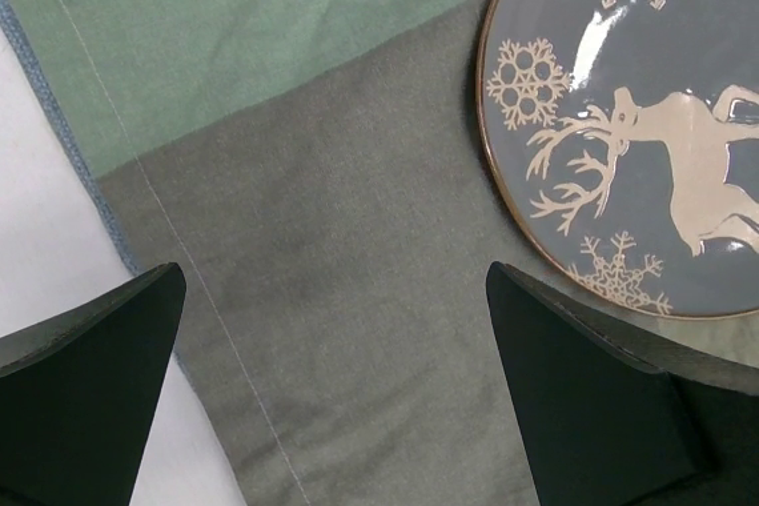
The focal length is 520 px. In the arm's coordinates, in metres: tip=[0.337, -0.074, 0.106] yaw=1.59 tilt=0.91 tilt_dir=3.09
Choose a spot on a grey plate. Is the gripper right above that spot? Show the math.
Grey plate: pixel (621, 61)
Where the gripper would land: (319, 259)
Gap right in the picture ≈ 0.139 m
Gap up in the picture ≈ 0.089 m
Picture right, in the arm's axes = (cos(yaw), sin(yaw)) = (cos(1.59), sin(1.59)) = (-0.019, 1.000)
Picture up, in the arm's axes = (-sin(yaw), cos(yaw)) = (-1.000, -0.019)
Move = gap right × picture right + gap up × picture up = 0.139 × (-0.019, 1.000) + 0.089 × (-1.000, -0.019) = (-0.092, 0.137) m
New position = tip + move = (0.337, -0.074) + (-0.092, 0.137) = (0.245, 0.063) m
Length of the move = √((-0.092)² + 0.137²) = 0.165 m
Lined up (within 0.02 m)? 0.165 ≥ 0.02, so no
